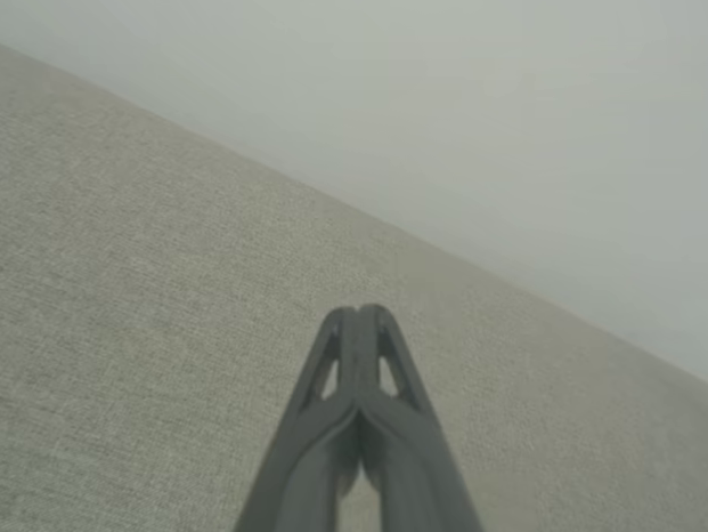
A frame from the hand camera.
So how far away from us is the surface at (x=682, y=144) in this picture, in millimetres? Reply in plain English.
The range from the camera to the surface at (x=682, y=144) is 601 mm.

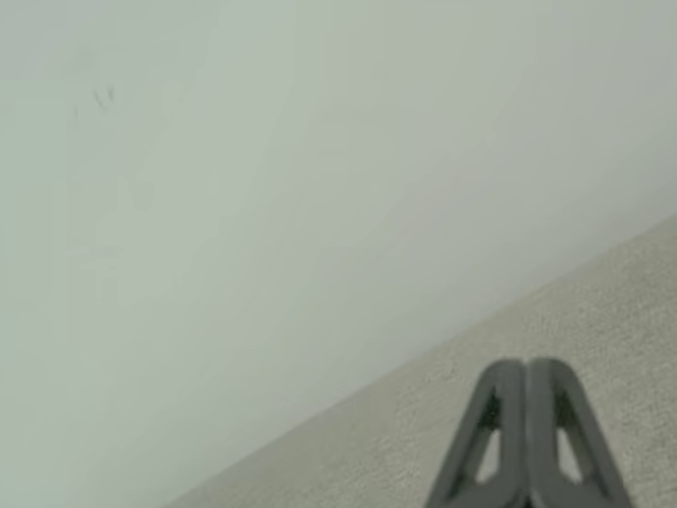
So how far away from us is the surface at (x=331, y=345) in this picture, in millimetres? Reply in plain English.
The range from the camera to the surface at (x=331, y=345) is 737 mm.

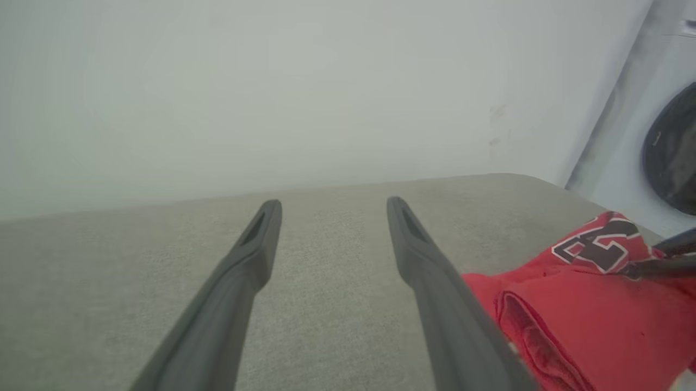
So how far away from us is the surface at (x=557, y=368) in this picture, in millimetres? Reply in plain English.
The range from the camera to the surface at (x=557, y=368) is 193 mm.

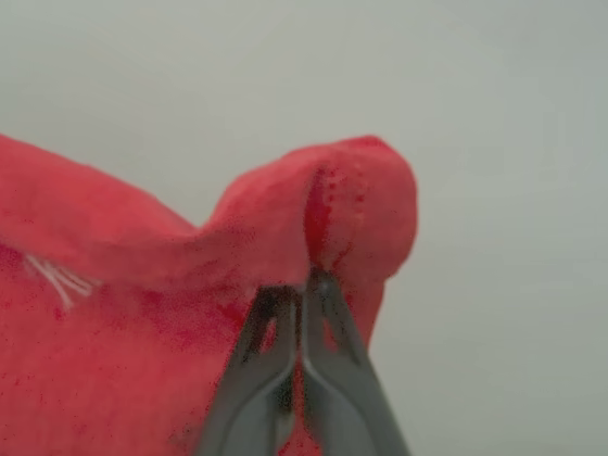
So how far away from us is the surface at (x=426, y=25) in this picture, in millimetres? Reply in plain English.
The range from the camera to the surface at (x=426, y=25) is 366 mm.

